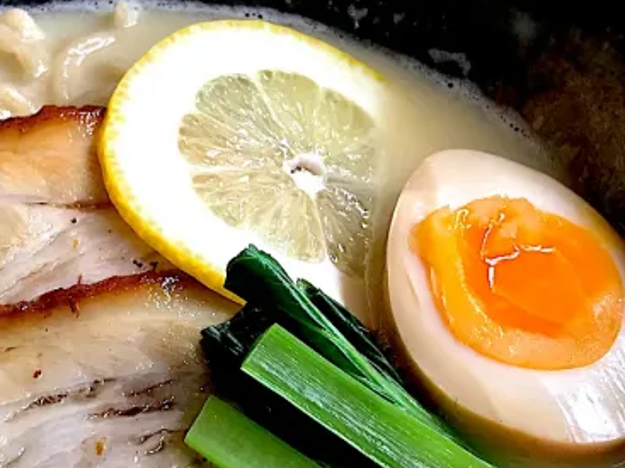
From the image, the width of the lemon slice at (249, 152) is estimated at 5 cm.
